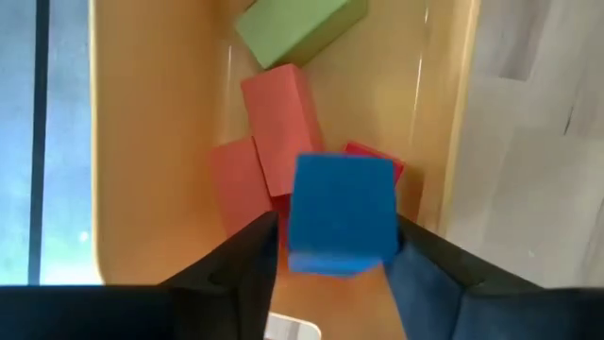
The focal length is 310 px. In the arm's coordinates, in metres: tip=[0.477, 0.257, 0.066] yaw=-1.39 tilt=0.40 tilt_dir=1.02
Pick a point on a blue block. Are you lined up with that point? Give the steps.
Blue block: at (343, 217)
Spot straight below the gripper: (332, 225)
Offset right in the image ≈ 0.009 m
Offset up in the image ≈ 0.010 m
Image right, in the arm's axes = (cos(yaw), sin(yaw)) = (cos(-1.39), sin(-1.39)) = (0.180, -0.984)
Image up, in the arm's axes = (-sin(yaw), cos(yaw)) = (0.984, 0.180)
Move = offset right * image right + offset up * image up = 0.009 * (0.180, -0.984) + 0.010 * (0.984, 0.180) = (0.011, -0.007) m
Target = tip + move = (0.477, 0.257) + (0.011, -0.007) = (0.488, 0.250) m
Length of the move = sqrt(0.011^2 + (-0.007)^2) = 0.013 m
Lined up (within 0.02 m)? 0.013 < 0.02, so yes
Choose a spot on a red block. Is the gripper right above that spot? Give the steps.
Red block: at (242, 193)
Spot straight below the gripper: (332, 225)
Offset right in the image ≈ -0.054 m
Offset up in the image ≈ 0.004 m
Image right, in the arm's axes = (cos(yaw), sin(yaw)) = (cos(-1.39), sin(-1.39)) = (0.180, -0.984)
Image up, in the arm's axes = (-sin(yaw), cos(yaw)) = (0.984, 0.180)
Move = offset right * image right + offset up * image up = -0.054 * (0.180, -0.984) + 0.004 * (0.984, 0.180) = (-0.006, 0.054) m
Target = tip + move = (0.477, 0.257) + (-0.006, 0.054) = (0.471, 0.311) m
Length of the move = sqrt((-0.006)^2 + 0.054^2) = 0.054 m
Lined up (within 0.02 m)? 0.054 >= 0.02, so no
